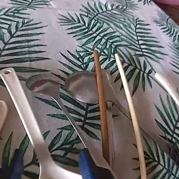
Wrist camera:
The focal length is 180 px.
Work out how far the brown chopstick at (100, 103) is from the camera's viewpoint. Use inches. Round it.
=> 6
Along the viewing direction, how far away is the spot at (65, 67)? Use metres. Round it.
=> 0.20
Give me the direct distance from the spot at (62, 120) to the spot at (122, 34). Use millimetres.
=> 181
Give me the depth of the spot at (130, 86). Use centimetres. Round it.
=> 21
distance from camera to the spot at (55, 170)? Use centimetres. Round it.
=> 12
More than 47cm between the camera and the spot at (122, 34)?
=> no
